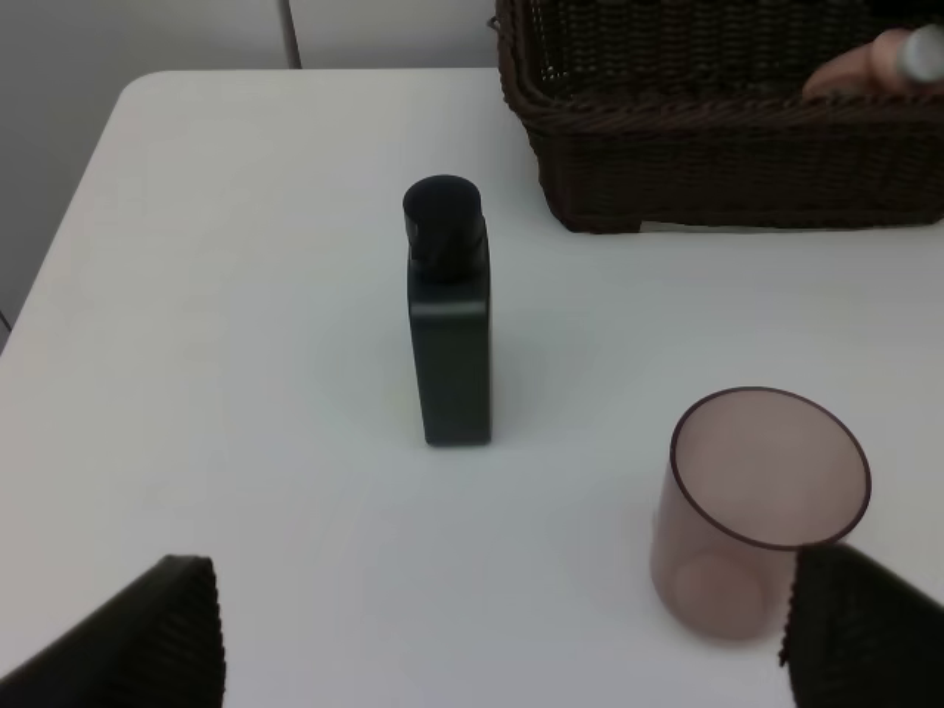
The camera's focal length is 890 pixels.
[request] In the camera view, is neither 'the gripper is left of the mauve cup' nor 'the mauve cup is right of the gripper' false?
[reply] yes
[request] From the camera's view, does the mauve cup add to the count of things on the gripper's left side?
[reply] no
